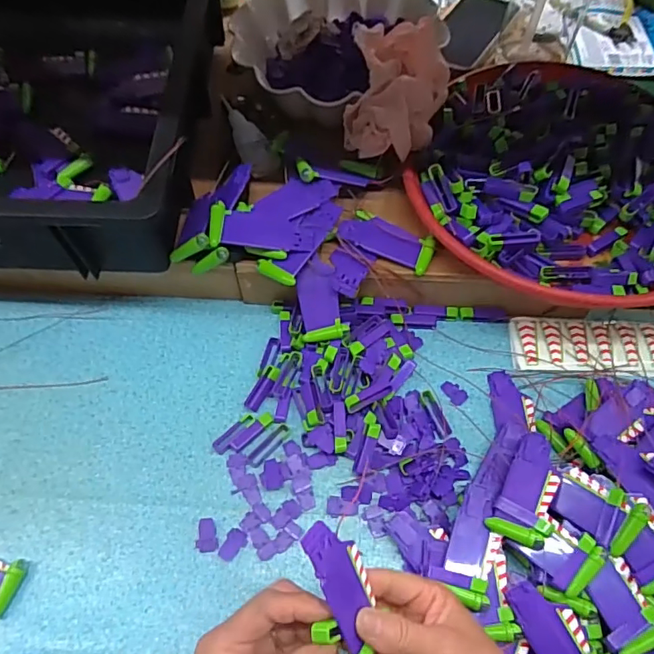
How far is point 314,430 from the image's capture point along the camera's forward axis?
0.432 meters

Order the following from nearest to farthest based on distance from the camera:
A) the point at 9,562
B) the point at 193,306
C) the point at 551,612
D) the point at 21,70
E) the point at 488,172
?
1. the point at 551,612
2. the point at 9,562
3. the point at 488,172
4. the point at 193,306
5. the point at 21,70

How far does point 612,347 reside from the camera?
1.575 feet

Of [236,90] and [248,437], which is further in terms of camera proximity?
[236,90]

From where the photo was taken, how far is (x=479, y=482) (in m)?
0.407

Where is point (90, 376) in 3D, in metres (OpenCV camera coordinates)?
(-0.224, 0.052, 0.478)

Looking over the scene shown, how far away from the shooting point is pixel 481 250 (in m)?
0.441

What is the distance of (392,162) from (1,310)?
0.418 metres

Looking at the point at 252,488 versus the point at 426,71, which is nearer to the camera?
the point at 252,488

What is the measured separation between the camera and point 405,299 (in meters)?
0.501

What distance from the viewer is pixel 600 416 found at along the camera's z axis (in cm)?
41.7

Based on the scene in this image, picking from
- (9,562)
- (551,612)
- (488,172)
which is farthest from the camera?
(488,172)

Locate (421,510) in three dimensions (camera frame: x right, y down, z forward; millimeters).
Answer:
(81, 159, 404)

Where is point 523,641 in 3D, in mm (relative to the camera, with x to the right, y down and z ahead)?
(147, 235, 337)

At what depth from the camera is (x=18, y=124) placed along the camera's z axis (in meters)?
0.550

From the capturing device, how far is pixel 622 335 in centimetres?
48.6

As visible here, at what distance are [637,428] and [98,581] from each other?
1.527ft

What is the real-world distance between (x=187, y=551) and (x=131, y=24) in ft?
2.074

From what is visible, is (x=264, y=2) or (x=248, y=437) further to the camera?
(x=264, y=2)

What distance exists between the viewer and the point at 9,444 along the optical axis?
1.447 feet

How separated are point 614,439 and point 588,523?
80 mm

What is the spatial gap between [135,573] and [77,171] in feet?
1.238

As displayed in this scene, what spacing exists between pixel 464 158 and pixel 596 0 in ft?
1.858
